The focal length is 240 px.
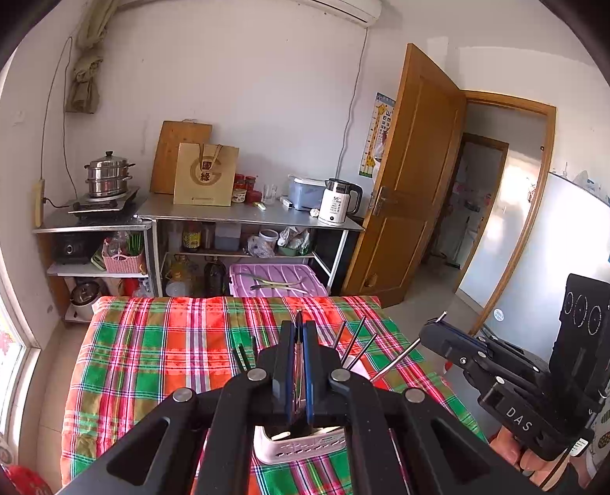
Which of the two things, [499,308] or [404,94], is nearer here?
[499,308]

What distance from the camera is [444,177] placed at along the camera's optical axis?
159.2 cm

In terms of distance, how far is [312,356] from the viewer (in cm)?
8.7

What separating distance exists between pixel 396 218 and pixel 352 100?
890 millimetres

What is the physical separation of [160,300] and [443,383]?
71.3 cm

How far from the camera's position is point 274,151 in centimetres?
143.5

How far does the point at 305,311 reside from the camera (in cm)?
59.8

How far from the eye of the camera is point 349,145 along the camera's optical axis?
5.239ft

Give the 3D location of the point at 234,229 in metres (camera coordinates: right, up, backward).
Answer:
(-0.424, 0.113, -1.411)

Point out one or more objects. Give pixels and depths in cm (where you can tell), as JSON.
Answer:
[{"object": "open wooden door", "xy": [412, 176], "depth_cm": 139.2}, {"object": "kettle", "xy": [338, 201], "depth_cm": 123.6}, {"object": "thin metal chopstick", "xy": [299, 316]}, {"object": "white slotted utensil basket", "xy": [299, 446], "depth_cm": 22.7}, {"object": "purple bin lid", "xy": [289, 272], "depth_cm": 150.9}]

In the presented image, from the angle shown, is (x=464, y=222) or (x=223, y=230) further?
(x=464, y=222)

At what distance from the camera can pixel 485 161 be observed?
8.180 feet

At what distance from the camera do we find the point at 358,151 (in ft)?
5.409

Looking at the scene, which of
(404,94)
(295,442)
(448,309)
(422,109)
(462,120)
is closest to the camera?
(295,442)

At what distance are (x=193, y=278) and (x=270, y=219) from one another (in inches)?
27.15

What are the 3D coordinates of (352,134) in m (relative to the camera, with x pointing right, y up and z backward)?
(0.341, 0.818, -1.567)

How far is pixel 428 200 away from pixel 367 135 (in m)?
0.660

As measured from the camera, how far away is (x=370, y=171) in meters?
1.759
